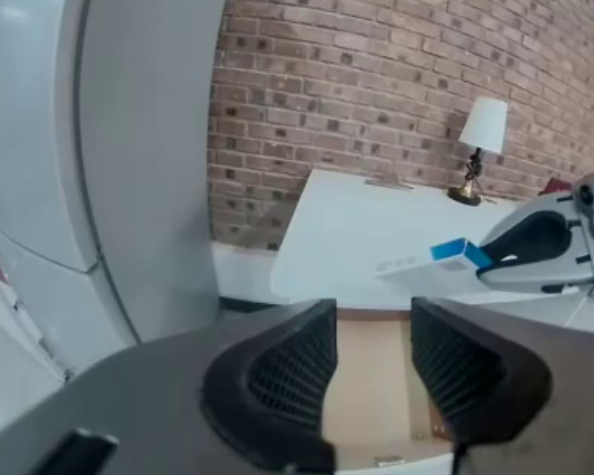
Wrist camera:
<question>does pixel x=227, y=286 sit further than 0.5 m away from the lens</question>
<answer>yes</answer>
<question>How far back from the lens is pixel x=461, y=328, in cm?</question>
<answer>6.3 cm</answer>
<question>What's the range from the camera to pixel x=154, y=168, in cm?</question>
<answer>55.1 cm</answer>
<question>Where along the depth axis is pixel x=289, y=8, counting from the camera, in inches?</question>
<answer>21.9 in</answer>
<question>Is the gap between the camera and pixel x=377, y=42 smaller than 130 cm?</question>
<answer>yes</answer>
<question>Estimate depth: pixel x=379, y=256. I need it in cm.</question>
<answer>42.6 cm</answer>
